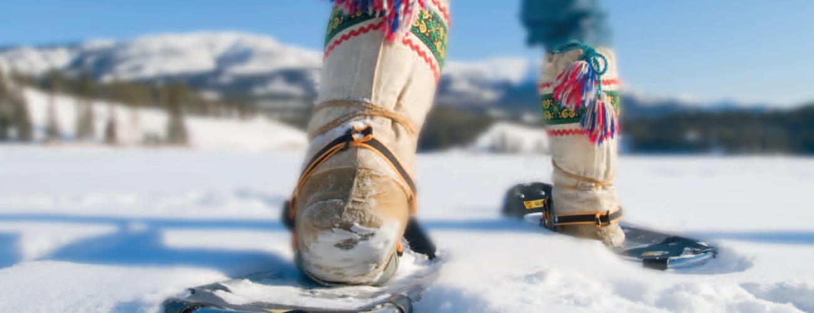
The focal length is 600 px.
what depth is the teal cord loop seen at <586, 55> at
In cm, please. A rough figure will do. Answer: 110 centimeters
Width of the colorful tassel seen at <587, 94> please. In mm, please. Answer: 82 millimeters
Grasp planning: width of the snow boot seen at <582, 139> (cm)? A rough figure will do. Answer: 12 centimeters
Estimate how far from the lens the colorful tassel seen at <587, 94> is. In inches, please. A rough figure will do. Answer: 43 inches
